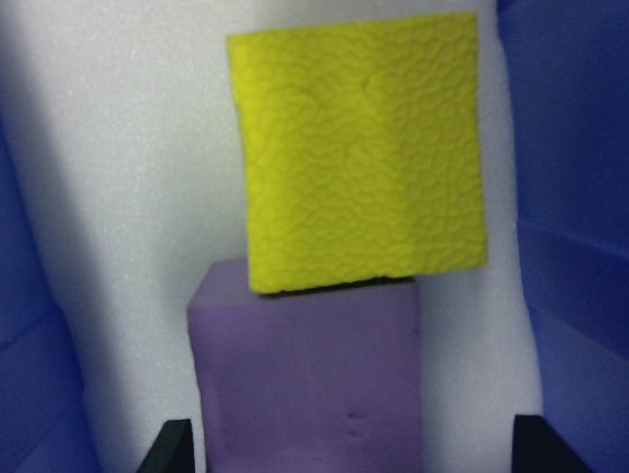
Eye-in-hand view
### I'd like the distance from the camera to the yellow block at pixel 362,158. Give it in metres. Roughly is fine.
0.12 m

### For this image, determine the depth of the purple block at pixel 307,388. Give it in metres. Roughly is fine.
0.13 m

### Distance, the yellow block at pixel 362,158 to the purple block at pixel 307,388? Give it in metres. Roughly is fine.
0.06 m

